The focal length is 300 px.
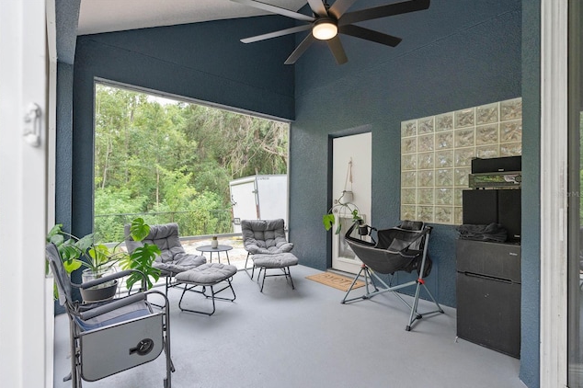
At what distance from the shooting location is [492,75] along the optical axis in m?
3.00

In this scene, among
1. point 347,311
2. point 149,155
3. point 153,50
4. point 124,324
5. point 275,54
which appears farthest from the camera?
point 149,155

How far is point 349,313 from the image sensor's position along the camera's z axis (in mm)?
3110

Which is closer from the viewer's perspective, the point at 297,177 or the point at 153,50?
the point at 153,50

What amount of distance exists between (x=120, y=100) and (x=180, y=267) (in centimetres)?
637

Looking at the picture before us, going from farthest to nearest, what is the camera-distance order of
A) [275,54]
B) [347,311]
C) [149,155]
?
[149,155] > [275,54] > [347,311]

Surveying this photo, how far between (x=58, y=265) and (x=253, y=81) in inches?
154

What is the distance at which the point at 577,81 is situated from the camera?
5.29 ft

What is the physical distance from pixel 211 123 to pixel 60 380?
770cm

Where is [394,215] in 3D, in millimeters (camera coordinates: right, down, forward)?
(1335, 281, 3889)

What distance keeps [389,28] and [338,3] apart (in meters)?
1.97

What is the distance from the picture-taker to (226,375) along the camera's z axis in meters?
2.08

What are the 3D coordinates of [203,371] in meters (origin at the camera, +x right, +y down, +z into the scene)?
(-0.62, 1.26, 2.12)

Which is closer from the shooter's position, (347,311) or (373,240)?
(347,311)

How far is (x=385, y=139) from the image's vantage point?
13.0ft

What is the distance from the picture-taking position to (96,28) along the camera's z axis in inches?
129

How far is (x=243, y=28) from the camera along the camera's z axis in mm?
4711

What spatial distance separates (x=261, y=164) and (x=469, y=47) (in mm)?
6501

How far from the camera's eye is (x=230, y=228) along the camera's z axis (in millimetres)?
7035

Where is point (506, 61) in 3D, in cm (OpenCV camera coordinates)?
(208, -129, 289)

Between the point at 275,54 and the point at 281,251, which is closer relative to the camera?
the point at 281,251

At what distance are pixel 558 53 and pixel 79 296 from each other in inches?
176

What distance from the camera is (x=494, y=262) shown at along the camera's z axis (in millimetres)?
2336
